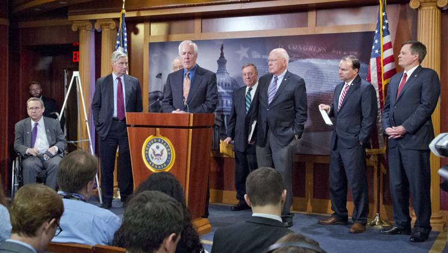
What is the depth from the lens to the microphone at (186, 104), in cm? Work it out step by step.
Opposite edges: (185, 97), (185, 112)
Real span across the view: about 14.6 cm
Span in pixels = 112 - 97 = 15 px
Focal length: about 520 px
Distance = focal length * real span / span in pixels = 520 * 14.6 / 15 = 506.1 cm
